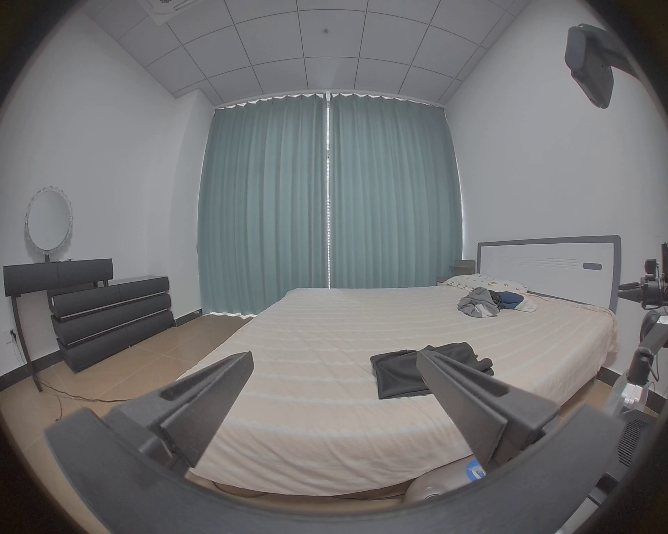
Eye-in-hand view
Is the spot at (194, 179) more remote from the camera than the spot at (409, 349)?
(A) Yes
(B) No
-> A
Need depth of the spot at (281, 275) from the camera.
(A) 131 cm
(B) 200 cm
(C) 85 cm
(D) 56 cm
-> B
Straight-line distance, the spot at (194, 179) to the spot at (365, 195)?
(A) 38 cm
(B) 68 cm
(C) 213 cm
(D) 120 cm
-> C
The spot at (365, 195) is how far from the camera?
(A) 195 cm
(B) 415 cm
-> A
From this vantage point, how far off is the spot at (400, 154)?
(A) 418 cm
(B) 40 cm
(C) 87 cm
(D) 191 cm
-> D
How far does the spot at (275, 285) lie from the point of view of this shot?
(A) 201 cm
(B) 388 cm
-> A
